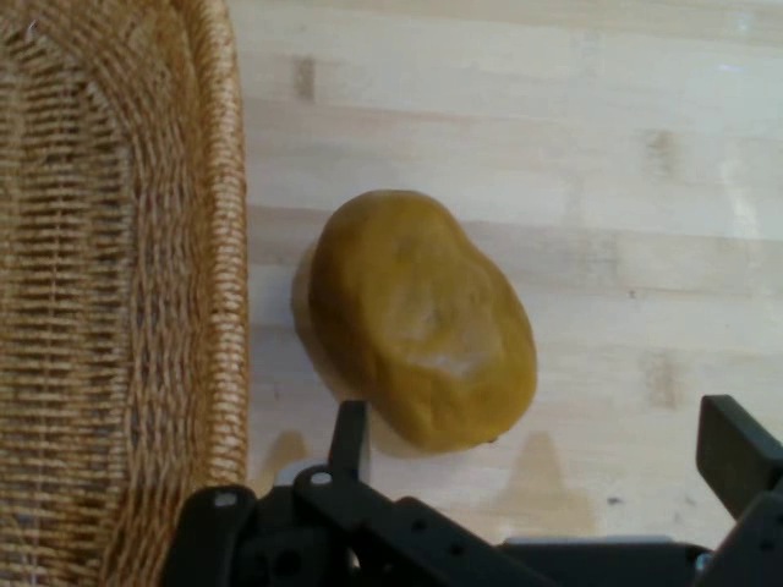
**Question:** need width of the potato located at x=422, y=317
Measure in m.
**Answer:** The real width of the potato located at x=422, y=317 is roughly 0.090 meters.

